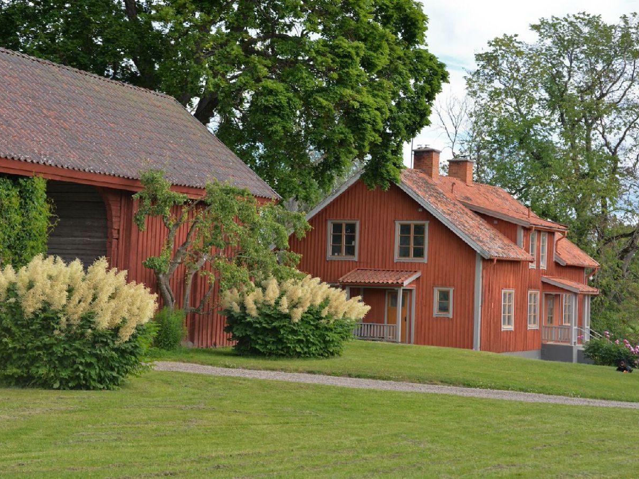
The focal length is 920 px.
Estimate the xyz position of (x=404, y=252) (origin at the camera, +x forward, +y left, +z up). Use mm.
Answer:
(32942, -3031, -447)

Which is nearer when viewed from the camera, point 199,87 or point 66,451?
point 66,451

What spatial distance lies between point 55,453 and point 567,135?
40570 millimetres

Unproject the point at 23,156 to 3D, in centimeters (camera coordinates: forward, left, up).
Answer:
(1601, 516, 144)

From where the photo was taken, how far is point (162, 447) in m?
9.35

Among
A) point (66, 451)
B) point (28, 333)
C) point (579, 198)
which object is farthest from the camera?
point (579, 198)

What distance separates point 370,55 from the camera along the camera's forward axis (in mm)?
27831

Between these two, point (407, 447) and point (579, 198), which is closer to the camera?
point (407, 447)

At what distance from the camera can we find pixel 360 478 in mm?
8403

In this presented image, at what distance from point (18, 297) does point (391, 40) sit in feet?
61.8

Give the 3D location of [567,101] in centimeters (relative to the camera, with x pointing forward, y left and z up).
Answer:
(4589, -1233, 683)

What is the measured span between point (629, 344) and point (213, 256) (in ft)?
57.5

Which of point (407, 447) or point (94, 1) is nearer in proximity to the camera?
point (407, 447)

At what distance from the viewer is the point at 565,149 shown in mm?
46169

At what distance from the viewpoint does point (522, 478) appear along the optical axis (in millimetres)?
8732

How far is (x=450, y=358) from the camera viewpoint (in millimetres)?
23209

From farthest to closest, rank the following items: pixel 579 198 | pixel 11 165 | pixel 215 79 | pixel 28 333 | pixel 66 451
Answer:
pixel 579 198 > pixel 215 79 > pixel 11 165 > pixel 28 333 > pixel 66 451

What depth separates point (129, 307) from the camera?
1295 centimetres

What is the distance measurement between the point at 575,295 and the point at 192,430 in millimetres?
31341

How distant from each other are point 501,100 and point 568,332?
15583 millimetres

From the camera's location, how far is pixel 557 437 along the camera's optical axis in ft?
36.8

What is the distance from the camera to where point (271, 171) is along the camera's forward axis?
2827 cm

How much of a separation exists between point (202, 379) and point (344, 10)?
16387 mm
